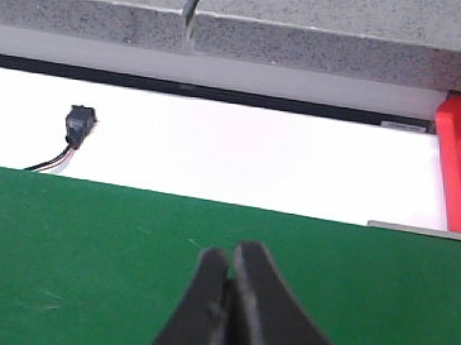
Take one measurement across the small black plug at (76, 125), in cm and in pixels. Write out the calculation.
Physical size ≈ 3.4 cm
Edges: (67, 141), (88, 107)
Apparent size = √((88 - 67)² + (141 - 107)²) = 40 px
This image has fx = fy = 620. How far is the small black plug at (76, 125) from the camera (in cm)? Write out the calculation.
Distance = focal length × physical size / apparent size = 620 × 3.4 / 40 = 52.7 cm
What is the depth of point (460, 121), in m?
0.522
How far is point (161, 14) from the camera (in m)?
0.494
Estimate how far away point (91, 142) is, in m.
0.515
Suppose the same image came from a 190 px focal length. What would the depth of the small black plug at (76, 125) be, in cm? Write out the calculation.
Distance = focal length × physical size / apparent size = 190 × 3.4 / 40 = 16.1 cm
